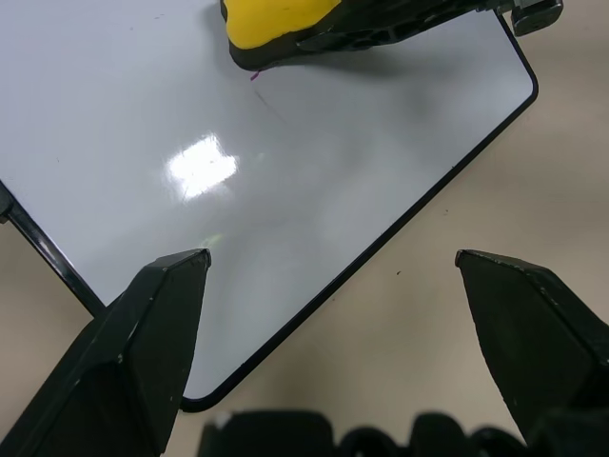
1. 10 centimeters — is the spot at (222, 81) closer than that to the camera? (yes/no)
no
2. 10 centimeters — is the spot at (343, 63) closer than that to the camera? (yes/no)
no
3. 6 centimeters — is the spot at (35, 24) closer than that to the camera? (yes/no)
no
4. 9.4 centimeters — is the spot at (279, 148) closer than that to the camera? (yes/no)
no
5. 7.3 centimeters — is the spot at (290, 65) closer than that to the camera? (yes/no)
no
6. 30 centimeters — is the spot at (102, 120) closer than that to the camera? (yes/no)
yes
